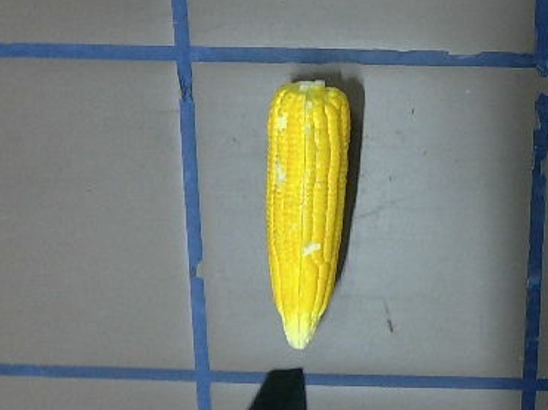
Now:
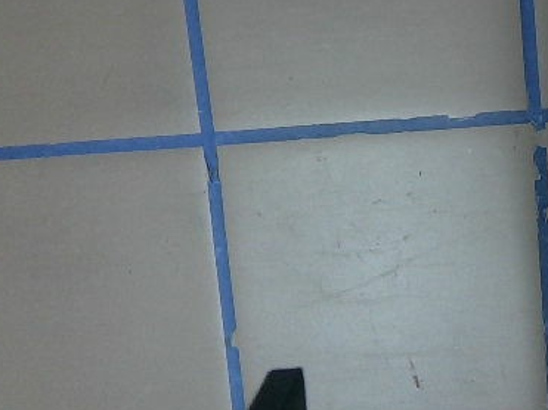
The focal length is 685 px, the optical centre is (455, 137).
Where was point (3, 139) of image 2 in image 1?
out of view
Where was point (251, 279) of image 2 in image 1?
[222, 208]
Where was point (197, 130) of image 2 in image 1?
[171, 43]
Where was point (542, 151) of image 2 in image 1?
[545, 99]
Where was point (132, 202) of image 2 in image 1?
[94, 116]
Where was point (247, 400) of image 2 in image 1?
[210, 332]
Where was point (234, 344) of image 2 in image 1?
[199, 275]
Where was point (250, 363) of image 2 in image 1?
[214, 295]
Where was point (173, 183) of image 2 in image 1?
[141, 99]
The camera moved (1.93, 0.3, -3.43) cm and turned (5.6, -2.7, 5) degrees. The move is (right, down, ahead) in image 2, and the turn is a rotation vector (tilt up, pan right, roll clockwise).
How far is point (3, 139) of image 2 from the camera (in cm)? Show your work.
Match in image 1: out of view, so can't triangulate
Estimated depth ≈ 50.5 cm
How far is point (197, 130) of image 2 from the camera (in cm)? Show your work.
Match in image 1: (171, 43)
Lens distortion: small
Without the rotation = (171, 43) rotated by (-5.6, 2.7, -5) degrees = (206, 135)
Shift in x = 206 − 197 = 9 px, too small to triangulate
Estimated depth ≈ 49.7 cm
